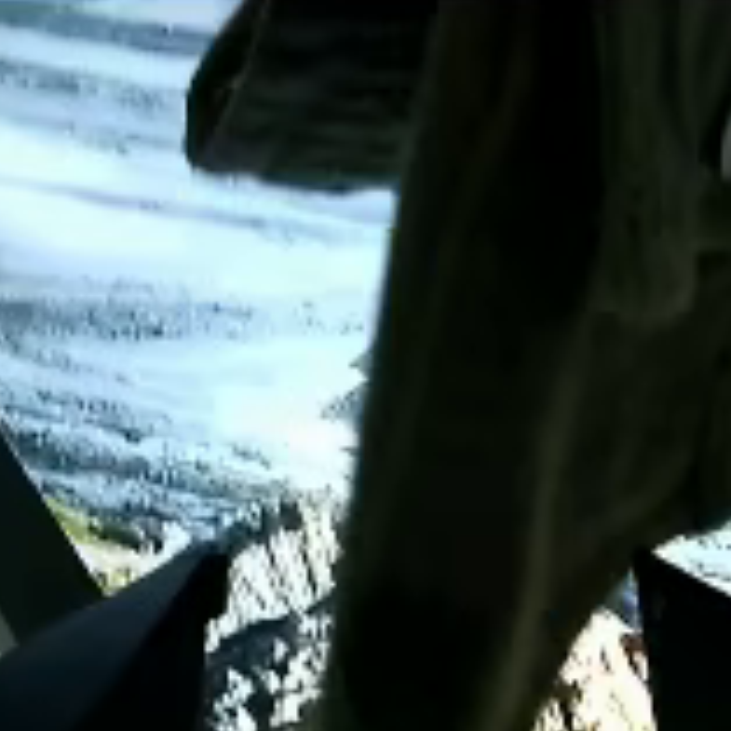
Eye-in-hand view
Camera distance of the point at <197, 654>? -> 15.3 cm
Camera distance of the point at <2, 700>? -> 10.9 cm
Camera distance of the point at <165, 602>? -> 13.8 cm
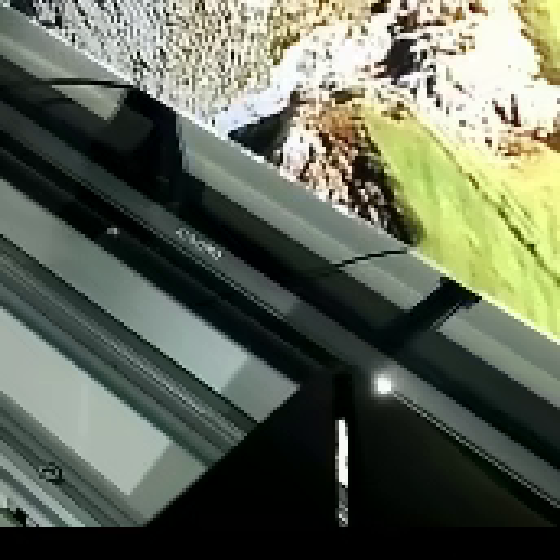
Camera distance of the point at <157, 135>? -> 29.5 cm
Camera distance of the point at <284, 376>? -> 29.7 cm
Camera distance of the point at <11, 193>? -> 33.0 cm
